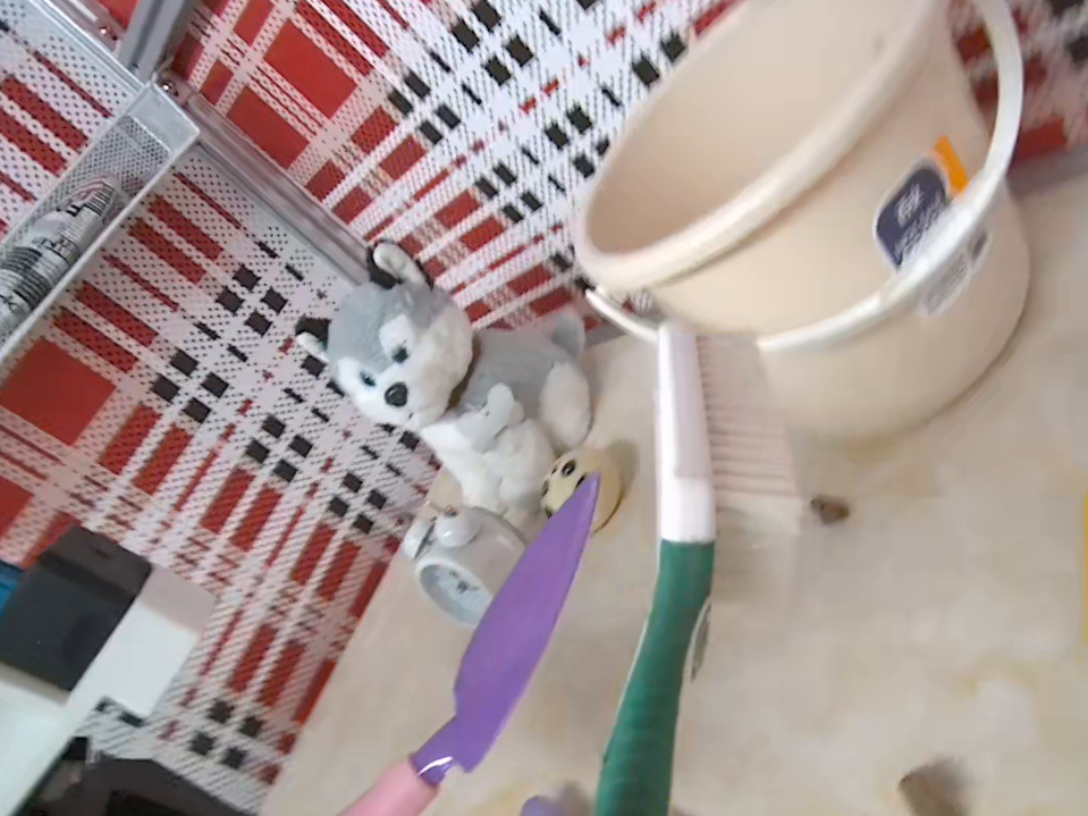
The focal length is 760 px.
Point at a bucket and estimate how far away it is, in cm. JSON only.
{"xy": [802, 208], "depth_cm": 32.2}
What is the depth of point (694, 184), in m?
0.48
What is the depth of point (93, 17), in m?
0.70
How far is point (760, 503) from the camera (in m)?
0.15
